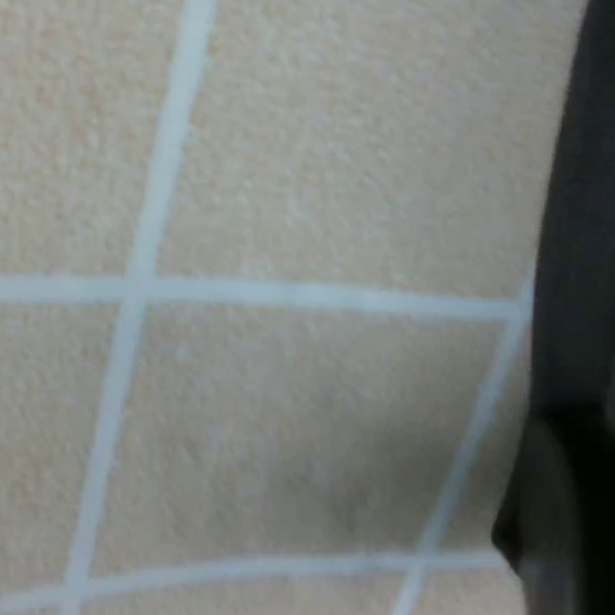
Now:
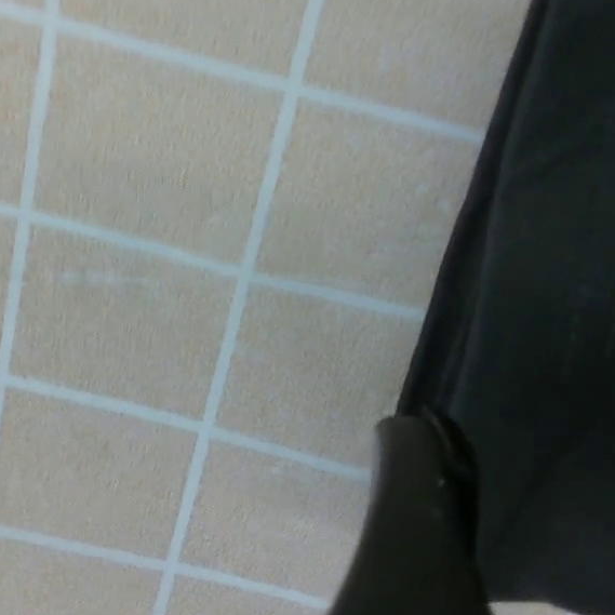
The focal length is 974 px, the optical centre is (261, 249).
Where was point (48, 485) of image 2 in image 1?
out of view
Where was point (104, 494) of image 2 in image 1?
out of view
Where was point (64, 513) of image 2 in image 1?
out of view
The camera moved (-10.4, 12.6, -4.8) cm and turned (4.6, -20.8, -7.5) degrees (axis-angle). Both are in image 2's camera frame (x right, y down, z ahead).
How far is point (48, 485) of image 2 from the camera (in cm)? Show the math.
Same point in image 1: out of view, so can't triangulate
Depth ≈ 22.8 cm
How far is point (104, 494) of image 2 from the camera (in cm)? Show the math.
Same point in image 1: out of view, so can't triangulate
Depth ≈ 22.8 cm
